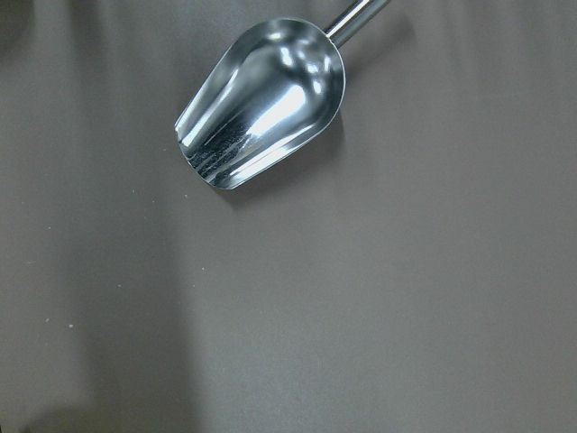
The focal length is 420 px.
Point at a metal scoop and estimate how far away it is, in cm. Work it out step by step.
Position in the image: (265, 100)
Edges: (241, 35), (330, 124)
Apparent size = √((330 − 241)² + (124 − 35)²) = 126 px
True size ≈ 9.6 cm
Depth = focal length × true size / apparent size = 420 × 9.6 / 126 = 32.0 cm
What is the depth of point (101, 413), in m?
0.345
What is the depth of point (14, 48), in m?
0.346
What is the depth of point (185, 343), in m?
0.350
